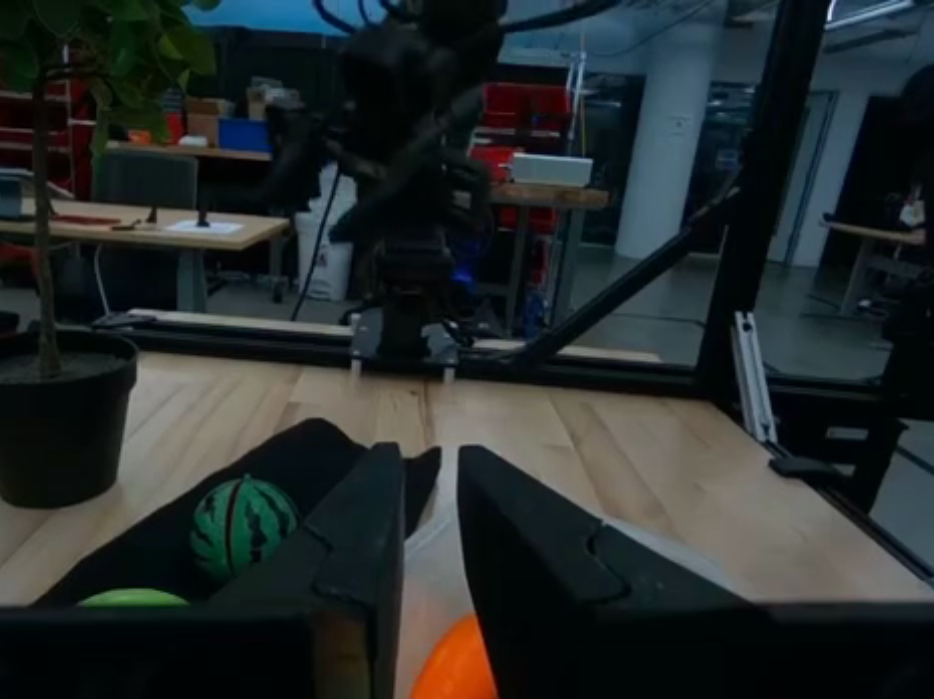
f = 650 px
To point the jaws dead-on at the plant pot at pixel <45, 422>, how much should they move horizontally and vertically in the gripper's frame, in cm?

left by 22.9cm, down by 12.5cm

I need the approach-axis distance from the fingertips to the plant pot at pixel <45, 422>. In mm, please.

293mm

